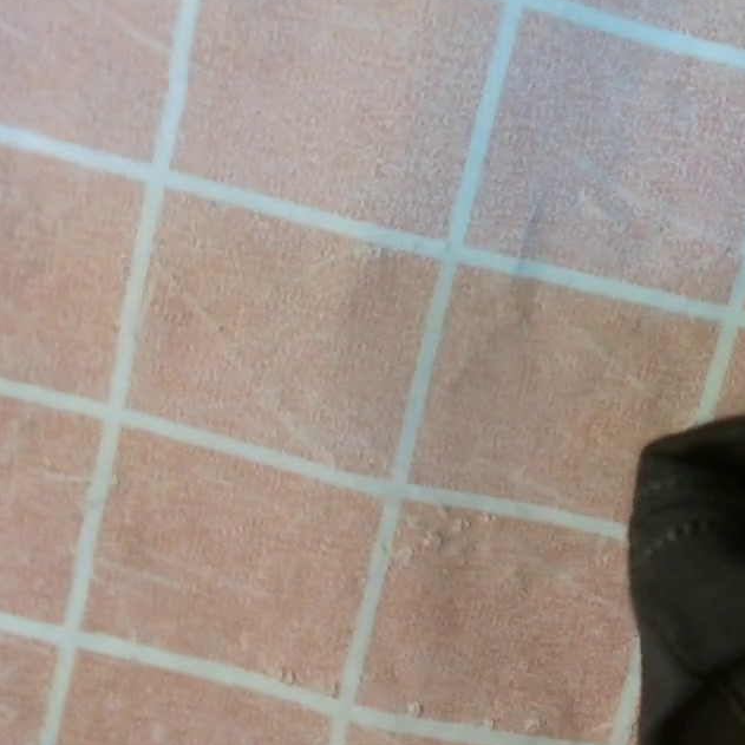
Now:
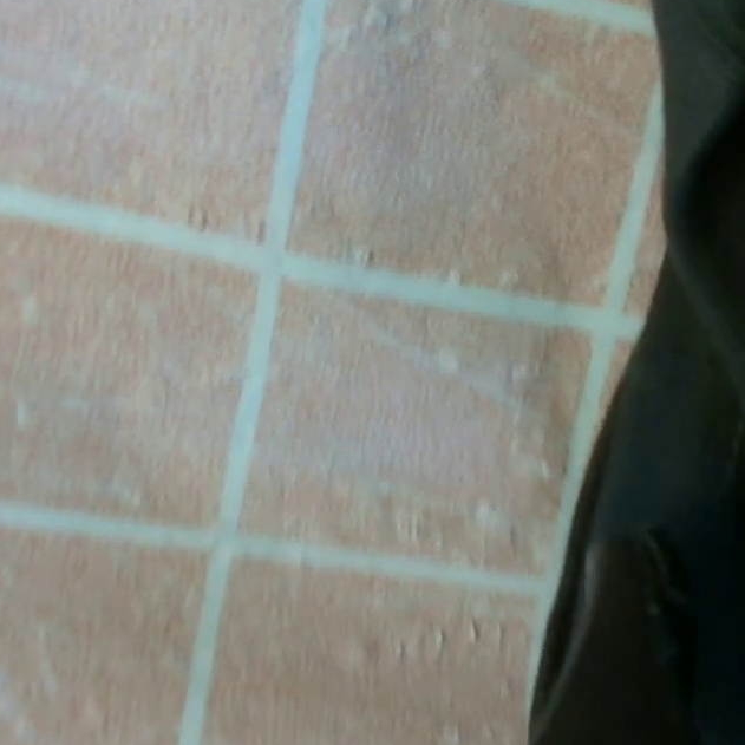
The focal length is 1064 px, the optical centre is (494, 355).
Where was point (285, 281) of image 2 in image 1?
[353, 724]
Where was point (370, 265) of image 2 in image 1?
[420, 715]
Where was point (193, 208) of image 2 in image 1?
[285, 669]
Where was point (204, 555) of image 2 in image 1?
out of view
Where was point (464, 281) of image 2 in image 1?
[495, 727]
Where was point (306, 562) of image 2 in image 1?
out of view
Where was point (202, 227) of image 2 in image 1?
[292, 682]
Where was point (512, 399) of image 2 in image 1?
out of view
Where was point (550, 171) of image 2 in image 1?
[565, 646]
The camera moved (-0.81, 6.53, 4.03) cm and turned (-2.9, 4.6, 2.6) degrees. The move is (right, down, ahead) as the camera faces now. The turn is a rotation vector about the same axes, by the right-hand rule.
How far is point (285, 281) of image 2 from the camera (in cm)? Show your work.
Same point in image 1: (353, 724)
Lens distortion: small
Without the rotation = (353, 724) rotated by (2.9, -4.6, -2.6) degrees = (284, 677)
Disparity in y = 677 - 281 = 396 px
Pixels from centre = 677 - 355 = 322 px
Depth = (focal length * move down - pixels from centre * move ahead) / disparity = (1064 * 6.53 - 322 * 4.03) / 396 = (6947.92 - 1297.66) / 396 = 5650.26 / 396 = 14.3 cm
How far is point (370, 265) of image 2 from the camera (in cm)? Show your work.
Same point in image 1: (420, 715)
Lens distortion: small
Without the rotation = (420, 715) rotated by (2.9, -4.6, -2.6) degrees = (351, 663)
Disparity in y = 663 - 265 = 398 px
Pixels from centre = 663 - 355 = 308 px
Depth = (focal length * move down - pixels from centre * move ahead) / disparity = (1064 * 6.53 - 308 * 4.03) / 398 = (6947.92 - 1241.24) / 398 = 5706.68 / 398 = 14.3 cm
